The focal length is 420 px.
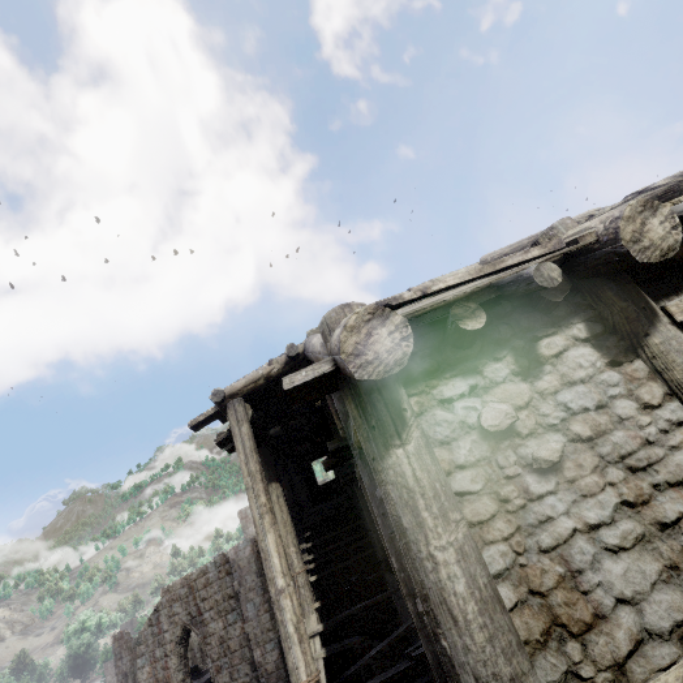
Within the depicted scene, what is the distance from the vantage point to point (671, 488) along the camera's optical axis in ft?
10.5

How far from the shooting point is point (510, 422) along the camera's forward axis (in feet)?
11.3

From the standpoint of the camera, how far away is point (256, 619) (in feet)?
59.2

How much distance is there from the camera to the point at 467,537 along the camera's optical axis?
3.04 metres

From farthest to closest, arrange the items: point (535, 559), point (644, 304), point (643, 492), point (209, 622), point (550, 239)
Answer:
point (209, 622)
point (550, 239)
point (644, 304)
point (643, 492)
point (535, 559)

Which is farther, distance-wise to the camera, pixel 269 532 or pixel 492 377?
pixel 269 532

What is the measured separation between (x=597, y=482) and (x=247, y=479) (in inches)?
258

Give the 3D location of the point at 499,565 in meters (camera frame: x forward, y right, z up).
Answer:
(3.01, 1.12, -1.58)

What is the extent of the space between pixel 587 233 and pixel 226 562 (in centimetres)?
2098

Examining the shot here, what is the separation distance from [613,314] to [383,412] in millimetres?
2393

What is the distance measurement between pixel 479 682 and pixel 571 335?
9.24 ft

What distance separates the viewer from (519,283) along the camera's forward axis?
3.65 meters

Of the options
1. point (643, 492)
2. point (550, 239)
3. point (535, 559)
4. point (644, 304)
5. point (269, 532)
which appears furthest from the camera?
point (269, 532)

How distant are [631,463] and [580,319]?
1335 mm

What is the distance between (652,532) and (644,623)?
1.97ft

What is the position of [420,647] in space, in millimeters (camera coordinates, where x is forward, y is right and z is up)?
(6517, 1205, -4639)

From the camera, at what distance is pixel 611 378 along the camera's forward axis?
145 inches

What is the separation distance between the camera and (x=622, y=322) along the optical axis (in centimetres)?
385

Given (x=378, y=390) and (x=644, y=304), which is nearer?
(x=378, y=390)

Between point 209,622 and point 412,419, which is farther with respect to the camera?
point 209,622

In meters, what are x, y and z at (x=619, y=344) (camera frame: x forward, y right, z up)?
(3.82, 2.55, -0.02)

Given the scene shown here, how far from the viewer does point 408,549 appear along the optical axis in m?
3.09

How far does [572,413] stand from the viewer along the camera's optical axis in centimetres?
356
